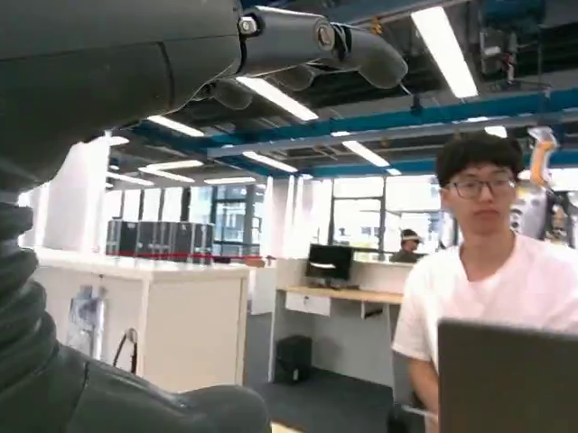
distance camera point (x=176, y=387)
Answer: 22.2 inches.
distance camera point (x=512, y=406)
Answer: 9.5 inches.
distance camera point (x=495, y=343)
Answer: 9.7 inches.
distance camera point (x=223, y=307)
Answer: 25.1 inches.
